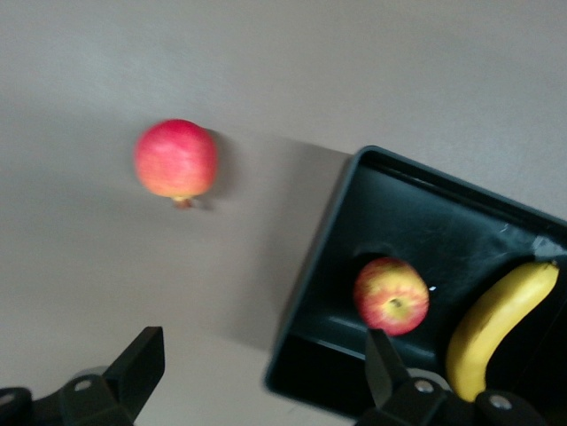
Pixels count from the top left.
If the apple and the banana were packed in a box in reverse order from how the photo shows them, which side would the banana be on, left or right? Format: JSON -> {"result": "left"}
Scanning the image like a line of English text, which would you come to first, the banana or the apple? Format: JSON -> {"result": "the apple"}
